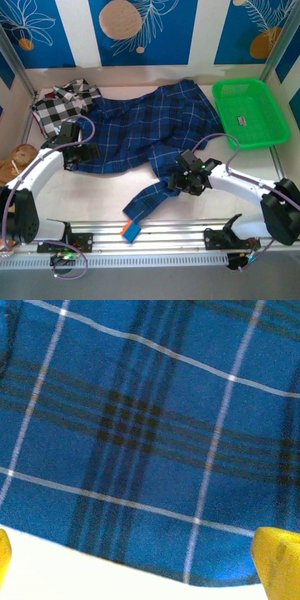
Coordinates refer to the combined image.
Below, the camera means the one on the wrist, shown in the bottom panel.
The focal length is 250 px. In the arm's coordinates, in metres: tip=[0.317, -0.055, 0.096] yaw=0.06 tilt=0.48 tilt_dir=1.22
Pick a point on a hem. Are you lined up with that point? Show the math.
Hem: at (121, 561)
Spot straight below the gripper: (107, 500)
Error right in the picture ≈ 0.008 m
Error up in the picture ≈ -0.043 m
Picture right, in the arm's axes = (cos(yaw), sin(yaw)) = (cos(0.06), sin(0.06)) = (0.998, 0.060)
Picture up, in the arm's axes = (-sin(yaw), cos(yaw)) = (-0.060, 0.998)
Move = error right × picture right + error up × picture up = 0.008 × (0.998, 0.060) + (-0.043) × (-0.060, 0.998) = (0.011, -0.042) m
Target = tip + move = (0.317, -0.055) + (0.011, -0.042) = (0.328, -0.097) m
Distance to move = √(0.011² + (-0.042)²) = 0.043 m
Lined up (within 0.02 m)? 0.043 ≥ 0.02, so no
